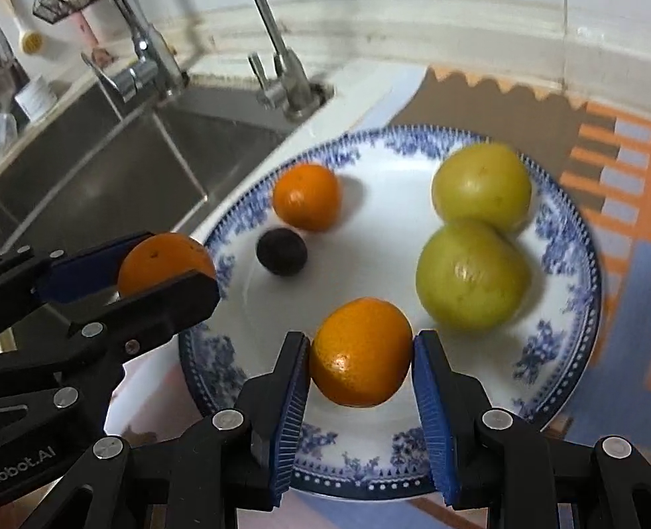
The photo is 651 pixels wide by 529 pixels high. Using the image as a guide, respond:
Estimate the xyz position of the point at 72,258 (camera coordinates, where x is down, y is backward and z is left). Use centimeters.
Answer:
(0.0, -14.5, 10.5)

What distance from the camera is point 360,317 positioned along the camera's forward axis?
12.0cm

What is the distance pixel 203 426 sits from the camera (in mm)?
81

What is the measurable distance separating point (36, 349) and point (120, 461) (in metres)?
0.054

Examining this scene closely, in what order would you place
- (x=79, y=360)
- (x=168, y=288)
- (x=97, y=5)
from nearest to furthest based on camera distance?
(x=79, y=360)
(x=168, y=288)
(x=97, y=5)

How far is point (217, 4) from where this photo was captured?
0.456m

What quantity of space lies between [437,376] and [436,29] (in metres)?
0.302

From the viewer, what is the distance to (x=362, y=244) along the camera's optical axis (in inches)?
8.78

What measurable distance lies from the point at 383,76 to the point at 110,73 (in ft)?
2.284

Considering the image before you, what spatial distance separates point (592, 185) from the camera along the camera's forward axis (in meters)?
0.196

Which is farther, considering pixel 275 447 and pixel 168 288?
pixel 168 288

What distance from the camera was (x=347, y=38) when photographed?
0.361 meters

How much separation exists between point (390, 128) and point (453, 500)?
0.774 feet

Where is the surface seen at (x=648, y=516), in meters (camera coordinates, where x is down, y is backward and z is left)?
(0.048, -0.046, -0.057)

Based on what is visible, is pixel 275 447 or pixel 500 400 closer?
pixel 275 447

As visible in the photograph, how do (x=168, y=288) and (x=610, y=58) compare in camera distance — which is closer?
(x=168, y=288)

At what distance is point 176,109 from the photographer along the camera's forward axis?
1.582ft

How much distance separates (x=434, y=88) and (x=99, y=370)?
0.293 meters

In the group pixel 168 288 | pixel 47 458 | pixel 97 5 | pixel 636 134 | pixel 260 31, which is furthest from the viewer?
pixel 97 5

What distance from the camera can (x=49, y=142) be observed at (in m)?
0.714

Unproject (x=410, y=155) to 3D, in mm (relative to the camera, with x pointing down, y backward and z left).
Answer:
(-68, -245, -53)

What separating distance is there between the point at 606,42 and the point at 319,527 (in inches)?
13.38

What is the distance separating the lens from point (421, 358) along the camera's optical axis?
11.1 cm
